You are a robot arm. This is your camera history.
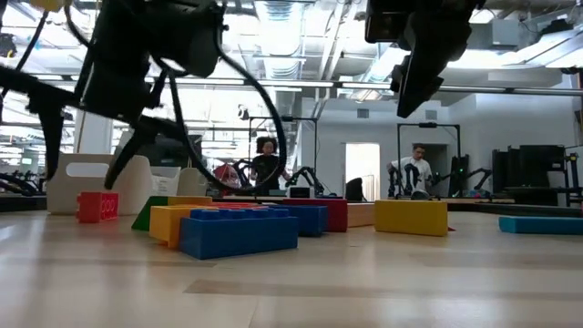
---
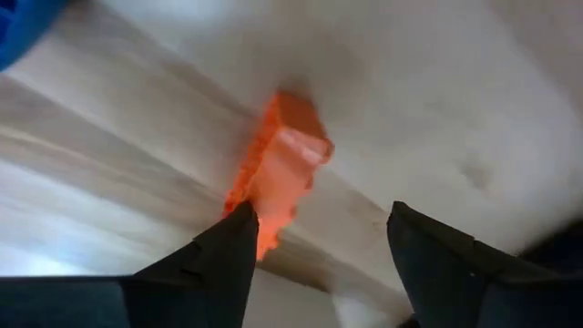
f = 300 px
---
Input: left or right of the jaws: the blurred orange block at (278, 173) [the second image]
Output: left
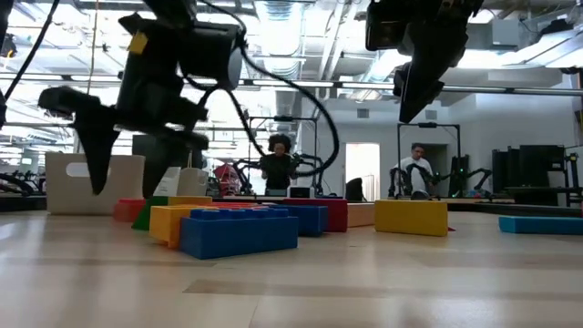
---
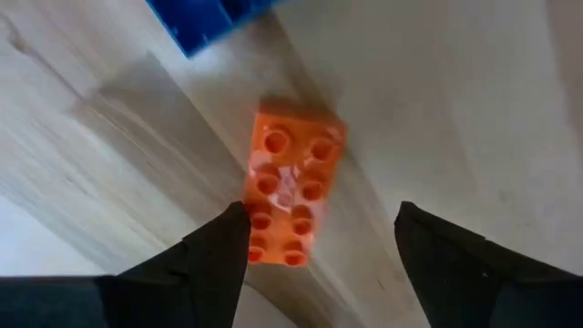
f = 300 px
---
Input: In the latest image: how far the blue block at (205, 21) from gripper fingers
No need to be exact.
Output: roughly 7 cm
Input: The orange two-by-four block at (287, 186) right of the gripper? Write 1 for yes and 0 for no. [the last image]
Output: 0
